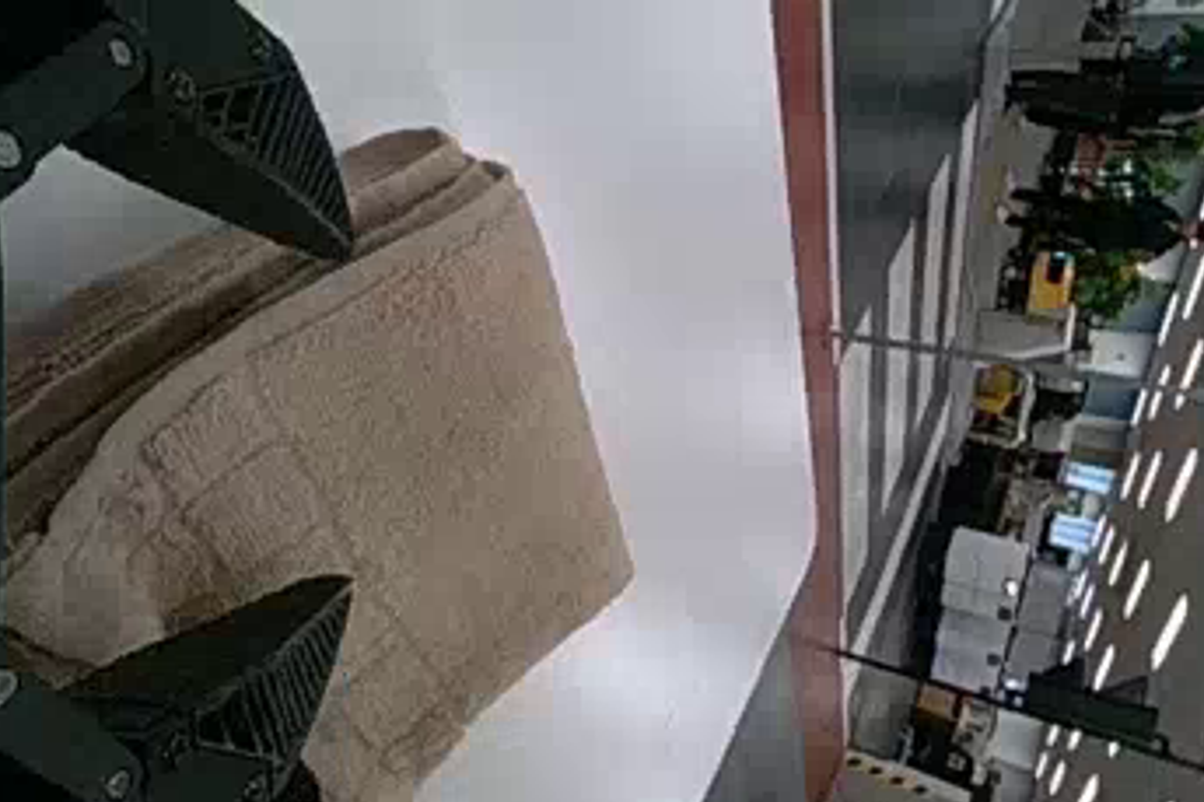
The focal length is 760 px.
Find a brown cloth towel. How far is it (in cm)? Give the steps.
Position in the image: (295, 415)
Edge pixels: (52, 652), (578, 382)
Size in pixels = √((578 - 52)² + (652 - 382)²) = 591 px
Actual size ≈ 16.9 cm
Distance = focal length · actual size / size in pixels = 760 · 16.9 / 591 = 21.7 cm
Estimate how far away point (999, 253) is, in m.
7.620
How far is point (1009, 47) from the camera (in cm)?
623.8
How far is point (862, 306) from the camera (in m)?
3.956
